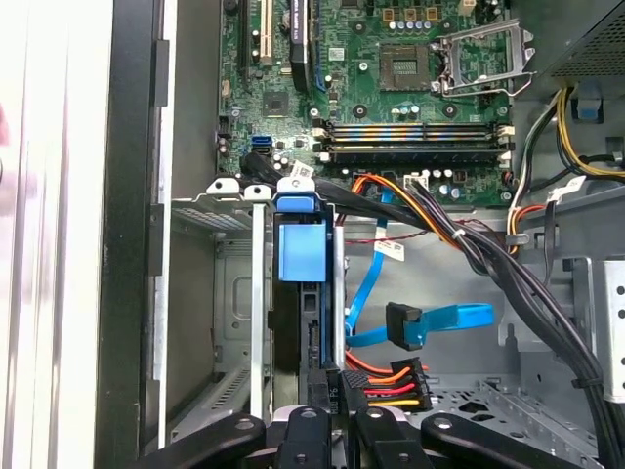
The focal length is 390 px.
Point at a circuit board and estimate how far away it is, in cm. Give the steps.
Location: (374, 67)
Endpoints: (220, 104), (508, 104)
Apparent size = 508 - 220 = 288 px
Actual size ≈ 24.2 cm
Distance from the camera = focal length × actual size / apparent size = 390 × 24.2 / 288 = 32.8 cm
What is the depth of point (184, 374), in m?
0.242
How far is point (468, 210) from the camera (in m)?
0.321
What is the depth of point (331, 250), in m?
0.188
